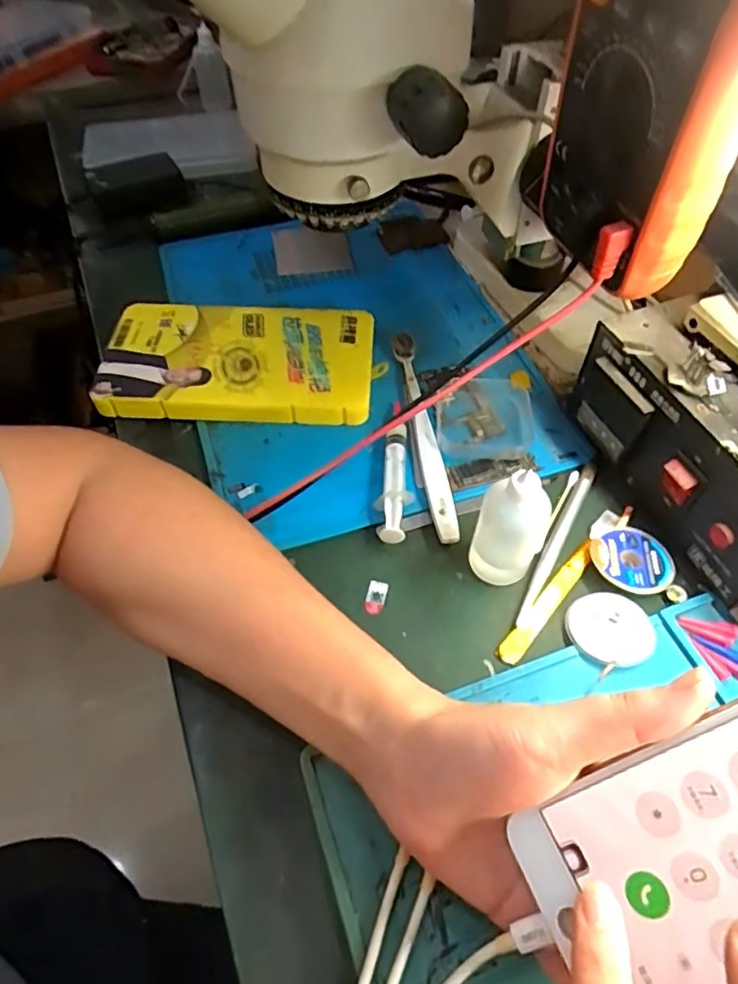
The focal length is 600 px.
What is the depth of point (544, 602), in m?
0.336
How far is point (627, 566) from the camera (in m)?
0.342
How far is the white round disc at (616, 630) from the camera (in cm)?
32.4
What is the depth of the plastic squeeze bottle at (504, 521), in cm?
32.6
